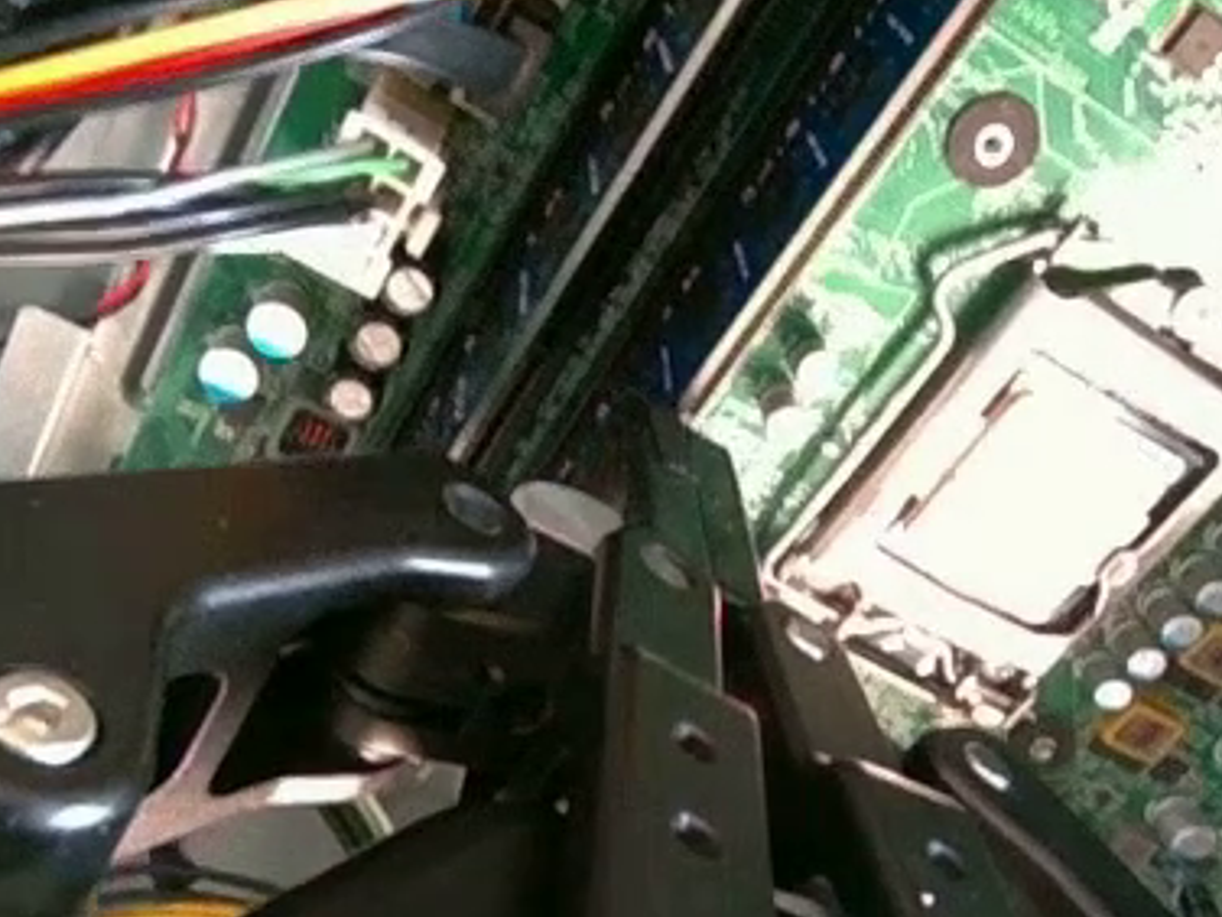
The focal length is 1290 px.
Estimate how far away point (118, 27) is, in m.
0.107
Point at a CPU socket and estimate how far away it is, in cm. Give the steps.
Position in the image: (1074, 450)
Opposite edges: (879, 630), (1170, 346)
Apparent size = √((1170 − 879)² + (630 − 346)²) = 407 px
Physical size ≈ 5.8 cm
Depth = focal length × physical size / apparent size = 1290 × 5.8 / 407 = 18.4 cm
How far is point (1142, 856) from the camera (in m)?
0.228
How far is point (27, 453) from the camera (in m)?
0.194
